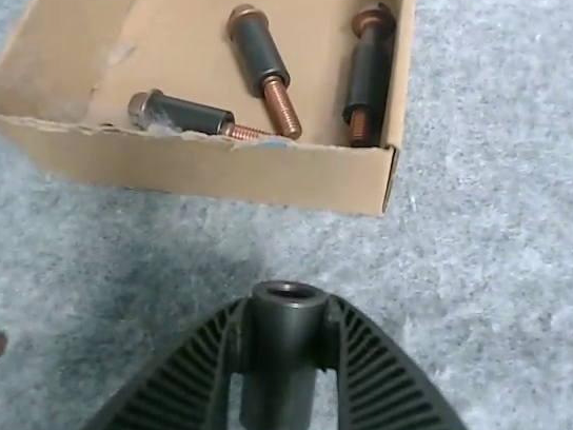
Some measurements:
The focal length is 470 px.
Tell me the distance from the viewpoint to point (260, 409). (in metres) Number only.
0.122
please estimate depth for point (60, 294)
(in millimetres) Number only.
196
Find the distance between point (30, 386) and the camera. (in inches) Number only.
7.1
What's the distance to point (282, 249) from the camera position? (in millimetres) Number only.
194
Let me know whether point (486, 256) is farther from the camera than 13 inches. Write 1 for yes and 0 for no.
0
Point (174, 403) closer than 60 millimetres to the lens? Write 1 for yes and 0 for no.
0
